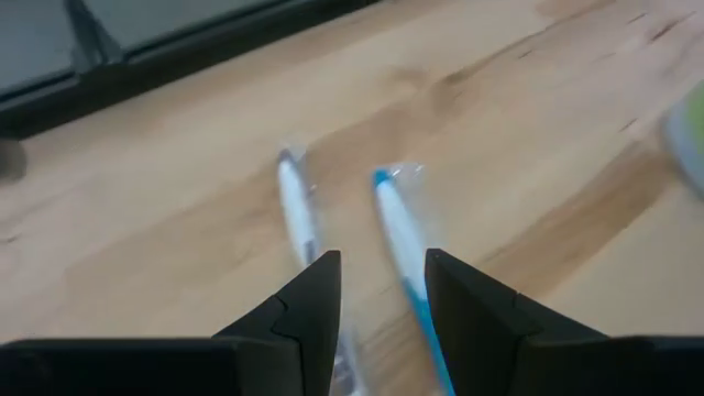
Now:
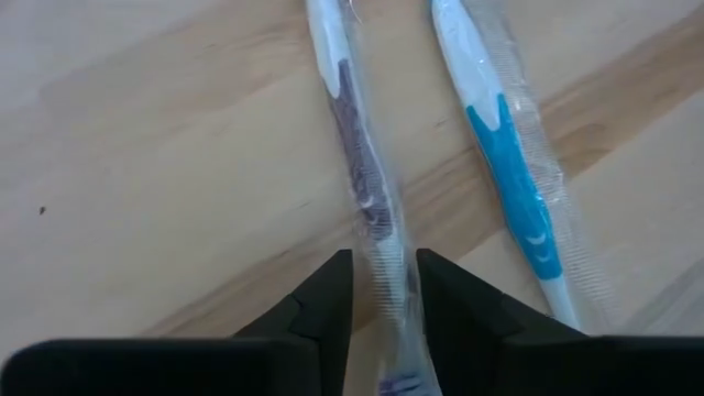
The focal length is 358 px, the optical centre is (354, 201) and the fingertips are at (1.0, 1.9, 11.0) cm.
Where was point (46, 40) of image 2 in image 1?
[79, 227]
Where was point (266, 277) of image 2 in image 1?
out of view
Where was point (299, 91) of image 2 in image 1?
[272, 265]
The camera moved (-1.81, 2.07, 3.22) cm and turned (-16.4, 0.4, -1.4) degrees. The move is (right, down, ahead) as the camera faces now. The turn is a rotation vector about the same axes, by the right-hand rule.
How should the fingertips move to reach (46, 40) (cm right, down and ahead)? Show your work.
In image 1: (79, 227)
Lens distortion: small
Corrected for the turn = (79, 227) rotated by (16.4, -0.4, 1.4) degrees = (69, 116)
Disparity in y = 116 - 40 = 76 px
Pixels from centre = 116 - 201 = -85 px
Depth = (focal length * move down - pixels from centre * move ahead) / disparity = (358 * 2.07 - (-85) * 3.22) / 76 = (741.06 - (-273.7)) / 76 = 1014.76 / 76 = 13.4 cm
Right of the camera: about -11.7 cm
Down from the camera: about -6.1 cm
Offset = (right, down, depth) - fingertips = (-11.7, -6.1, 13.4) - (1.0, 1.9, 11.0) = (-12.7, -8.0, 2.4) cm
Between the fingers? no
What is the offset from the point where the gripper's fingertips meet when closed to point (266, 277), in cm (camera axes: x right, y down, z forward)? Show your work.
In image 1: out of view, so can't triangulate
Estimated depth: about 10.8 cm
Right of the camera = (x - centre x) * depth / focal length = (266 - 354) * 10.8 / 358 = -2.7 cm
Down from the camera = (y - centre y) * depth / focal length = (277 - 201) * 10.8 / 358 = 2.3 cm
Offset = (right, down, depth) - fingertips = (-2.7, 2.3, 10.8) - (1.0, 1.9, 11.0) = (-3.7, 0.4, -0.2) cm
Between the fingers? maybe
